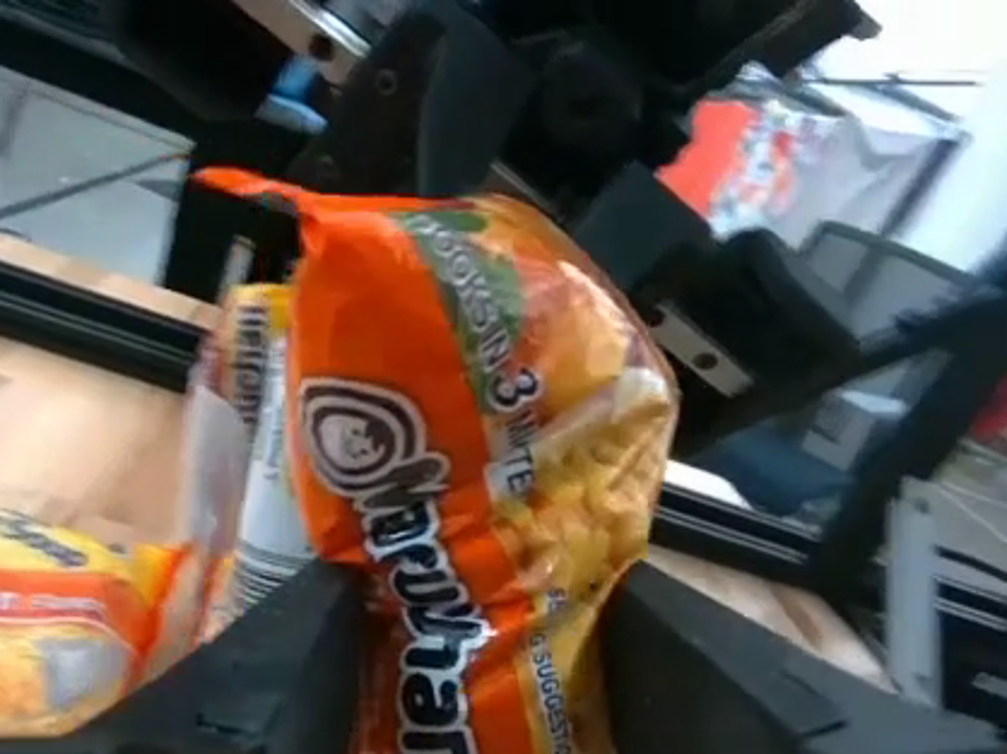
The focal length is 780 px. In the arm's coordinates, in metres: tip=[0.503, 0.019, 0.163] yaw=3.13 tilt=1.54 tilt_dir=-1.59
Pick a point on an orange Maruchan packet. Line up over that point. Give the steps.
Orange Maruchan packet: at (485, 384)
Where the gripper would land: (476, 576)
Error right in the image ~ -0.012 m
Error up in the image ~ -0.011 m (measured parallel to the ground, though from here the point appears above the landing spot)
Image right, in the arm's axes = (cos(yaw), sin(yaw)) = (cos(3.13), sin(3.13)) = (-1.000, 0.012)
Image up, in the arm's axes = (-sin(yaw), cos(yaw)) = (-0.012, -1.000)
Move = error right * image right + error up * image up = -0.012 * (-1.000, 0.012) + (-0.011) * (-0.012, -1.000) = (0.012, 0.011) m
New position = tip + move = (0.503, 0.019) + (0.012, 0.011) = (0.515, 0.030) m
Distance to move = sqrt(0.012**2 + 0.011**2) = 0.016 m
Lined up already (within 0.02 m)? 0.016 < 0.02, so yes
